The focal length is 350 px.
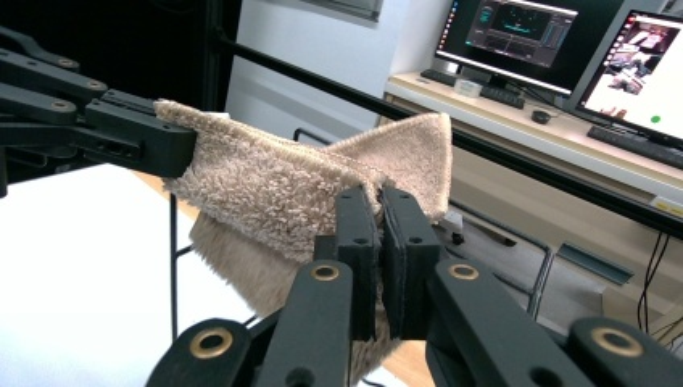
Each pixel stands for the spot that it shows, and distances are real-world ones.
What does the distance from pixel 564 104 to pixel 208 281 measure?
150.7 centimetres

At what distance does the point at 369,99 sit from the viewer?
1.086 metres

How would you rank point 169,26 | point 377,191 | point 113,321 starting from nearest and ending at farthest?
point 377,191
point 113,321
point 169,26

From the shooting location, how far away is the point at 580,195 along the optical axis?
2.760ft

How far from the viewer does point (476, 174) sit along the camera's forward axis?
4.286ft

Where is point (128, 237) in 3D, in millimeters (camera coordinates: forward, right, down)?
(491, -300, 62)

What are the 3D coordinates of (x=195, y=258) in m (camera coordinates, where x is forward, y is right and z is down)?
(0.486, -0.201, 0.090)

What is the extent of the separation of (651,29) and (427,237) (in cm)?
157.8

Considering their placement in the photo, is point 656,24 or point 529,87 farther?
point 529,87

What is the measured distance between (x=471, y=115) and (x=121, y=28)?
129.3 centimetres

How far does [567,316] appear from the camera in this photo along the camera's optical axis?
1463 mm

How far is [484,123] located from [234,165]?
1183mm

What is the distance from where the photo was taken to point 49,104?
122 mm

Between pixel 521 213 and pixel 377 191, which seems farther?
pixel 521 213

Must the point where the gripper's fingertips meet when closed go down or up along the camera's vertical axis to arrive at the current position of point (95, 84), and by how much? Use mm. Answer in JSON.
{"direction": "up", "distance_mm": 57}

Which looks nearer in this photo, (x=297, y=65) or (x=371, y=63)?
(x=371, y=63)

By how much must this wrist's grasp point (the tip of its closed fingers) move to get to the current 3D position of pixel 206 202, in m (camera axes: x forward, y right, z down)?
(0.042, -0.068, -0.005)

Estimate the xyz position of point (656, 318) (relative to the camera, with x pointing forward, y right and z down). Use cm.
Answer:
(109.5, 99.7, 39.2)

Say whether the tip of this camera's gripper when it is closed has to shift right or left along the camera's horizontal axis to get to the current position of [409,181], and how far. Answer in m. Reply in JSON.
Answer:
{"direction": "right", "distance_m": 0.022}

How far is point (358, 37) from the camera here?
4.437ft

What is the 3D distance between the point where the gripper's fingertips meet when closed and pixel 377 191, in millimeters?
10

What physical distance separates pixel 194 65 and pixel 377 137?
1515 mm

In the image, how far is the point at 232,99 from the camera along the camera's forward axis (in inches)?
74.01

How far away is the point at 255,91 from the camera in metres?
1.771

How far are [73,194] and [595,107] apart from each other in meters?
1.609

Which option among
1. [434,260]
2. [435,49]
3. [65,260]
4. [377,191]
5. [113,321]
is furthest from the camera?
[435,49]

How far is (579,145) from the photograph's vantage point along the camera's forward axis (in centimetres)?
108.0
